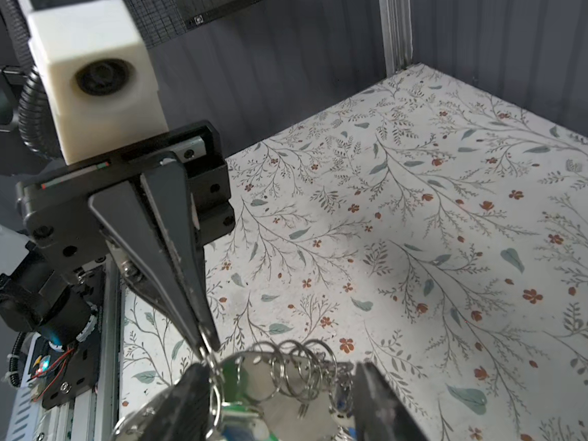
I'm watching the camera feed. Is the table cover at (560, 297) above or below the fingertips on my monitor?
above

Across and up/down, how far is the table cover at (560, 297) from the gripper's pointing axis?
29.0 cm right and 16.9 cm down

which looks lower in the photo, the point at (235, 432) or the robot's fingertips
the point at (235, 432)

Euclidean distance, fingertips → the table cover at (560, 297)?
39.1 cm

